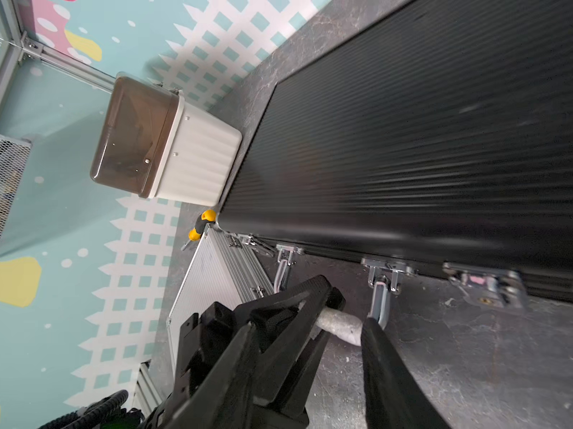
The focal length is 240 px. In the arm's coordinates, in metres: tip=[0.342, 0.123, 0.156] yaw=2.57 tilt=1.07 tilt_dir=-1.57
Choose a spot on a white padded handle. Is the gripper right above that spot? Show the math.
White padded handle: pixel (339, 327)
Spot straight below the gripper: (435, 326)
Gap right in the picture ≈ -0.026 m
Gap up in the picture ≈ 0.002 m
Picture right, in the arm's axes = (cos(yaw), sin(yaw)) = (cos(2.57), sin(2.57)) = (-0.841, 0.541)
Picture up, in the arm's axes = (-sin(yaw), cos(yaw)) = (-0.541, -0.841)
Move = gap right * picture right + gap up * picture up = -0.026 * (-0.841, 0.541) + 0.002 * (-0.541, -0.841) = (0.021, -0.016) m
Target = tip + move = (0.342, 0.123) + (0.021, -0.016) = (0.363, 0.107) m
Distance to move = sqrt(0.021^2 + (-0.016)^2) = 0.026 m
Lined up (within 0.02 m)? 0.026 >= 0.02, so no
